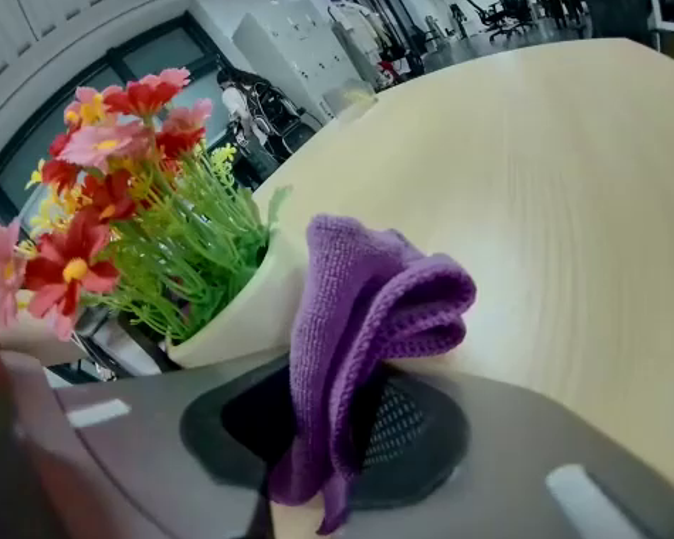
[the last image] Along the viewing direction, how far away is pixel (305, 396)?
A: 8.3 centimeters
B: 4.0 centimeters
A
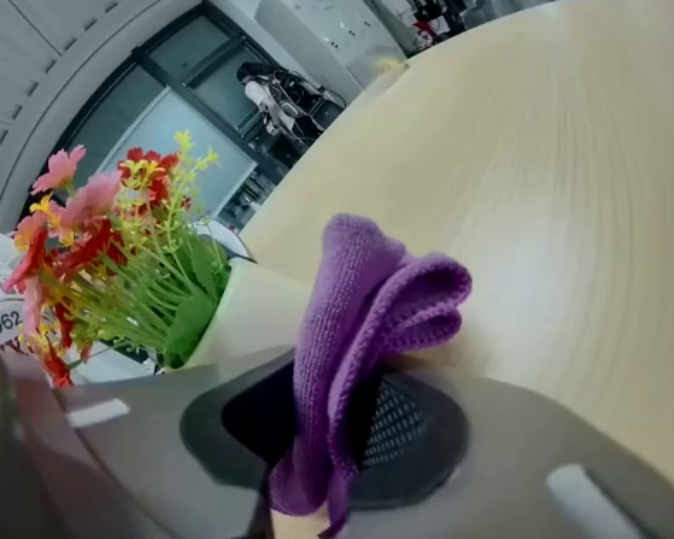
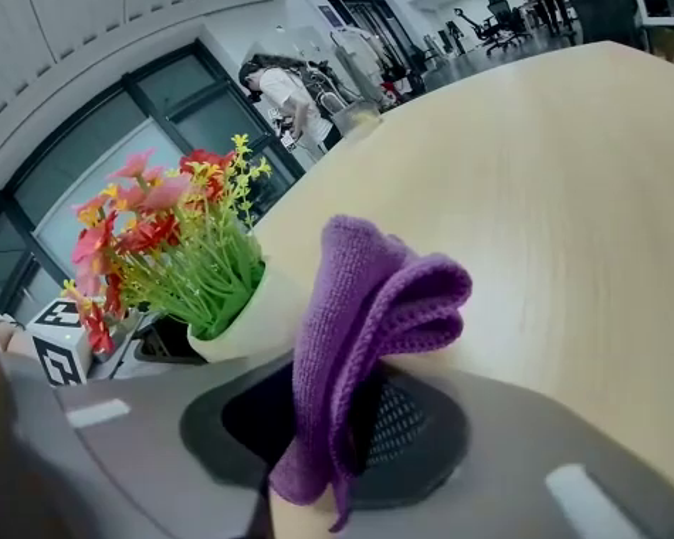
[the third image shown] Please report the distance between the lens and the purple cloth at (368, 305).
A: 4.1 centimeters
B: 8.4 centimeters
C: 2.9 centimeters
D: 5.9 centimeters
B
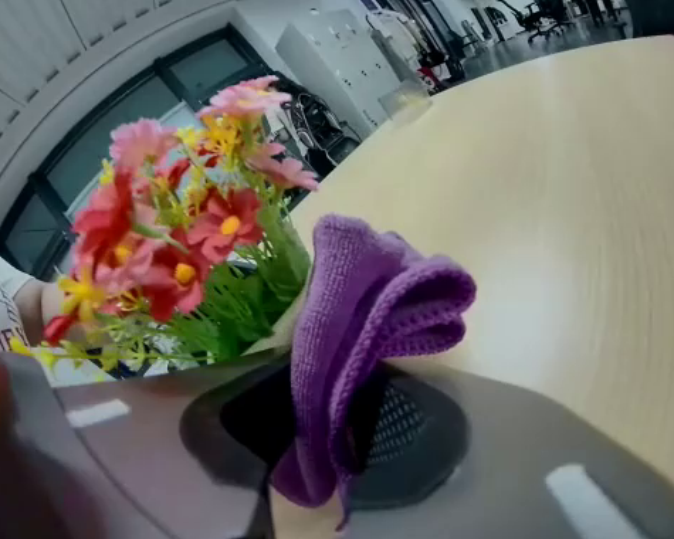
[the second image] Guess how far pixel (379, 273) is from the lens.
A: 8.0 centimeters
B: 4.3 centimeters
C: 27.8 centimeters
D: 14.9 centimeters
A
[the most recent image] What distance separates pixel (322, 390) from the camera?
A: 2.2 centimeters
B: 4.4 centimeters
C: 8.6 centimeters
C
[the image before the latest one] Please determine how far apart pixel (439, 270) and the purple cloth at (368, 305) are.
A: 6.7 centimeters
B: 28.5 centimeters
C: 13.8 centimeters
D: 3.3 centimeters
D
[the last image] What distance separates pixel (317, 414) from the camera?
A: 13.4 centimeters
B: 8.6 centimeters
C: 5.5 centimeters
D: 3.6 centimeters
B
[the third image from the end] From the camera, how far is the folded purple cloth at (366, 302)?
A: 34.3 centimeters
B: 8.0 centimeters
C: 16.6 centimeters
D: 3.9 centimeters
B
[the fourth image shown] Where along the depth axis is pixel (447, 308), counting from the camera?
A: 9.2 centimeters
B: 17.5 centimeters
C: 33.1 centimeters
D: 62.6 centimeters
A
